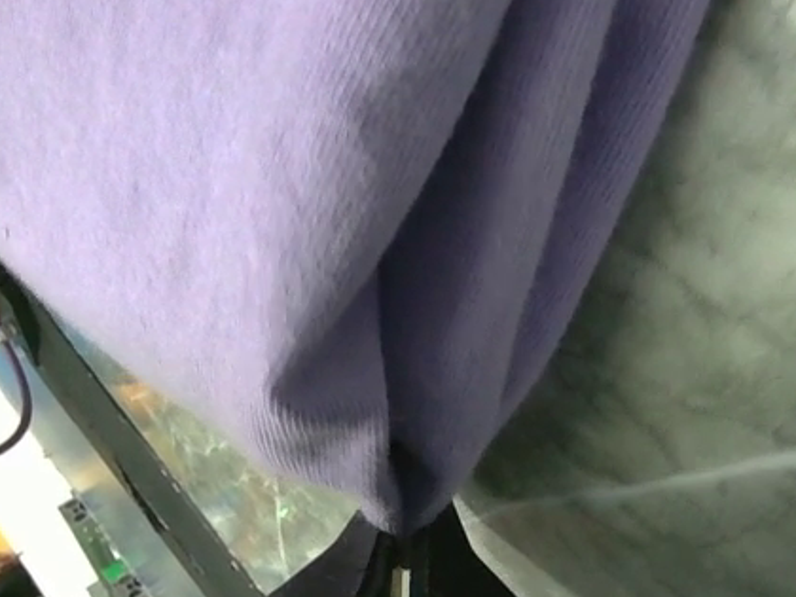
gripper lateral delta to the lavender cloth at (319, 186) ... left 6mm
